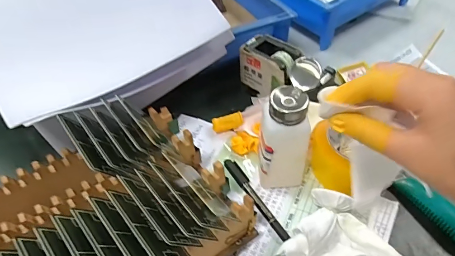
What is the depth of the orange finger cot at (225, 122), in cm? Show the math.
Opposite edges: (212, 127), (243, 119)
Real span across the line of sight ~ 4.5 cm
Span in pixels = sqrt((243 - 212)**2 + (127 - 119)**2) = 32 px
Focal length ~ 340 px
Depth = focal length * real span / span in pixels = 340 * 4.5 / 32 = 47.8 cm
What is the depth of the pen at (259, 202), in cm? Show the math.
Opposite edges: (226, 159), (286, 240)
Real span across the line of sight ~ 12.2 cm
Span in pixels = sqrt((286 - 226)**2 + (240 - 159)**2) = 101 px
Depth = focal length * real span / span in pixels = 340 * 12.2 / 101 = 41.1 cm
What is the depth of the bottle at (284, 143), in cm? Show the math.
Opposite edges: (288, 85), (282, 188)
Real span across the line of sight ~ 11.7 cm
Span in pixels = sqrt((288 - 282)**2 + (188 - 85)**2) = 103 px
Depth = focal length * real span / span in pixels = 340 * 11.7 / 103 = 38.6 cm
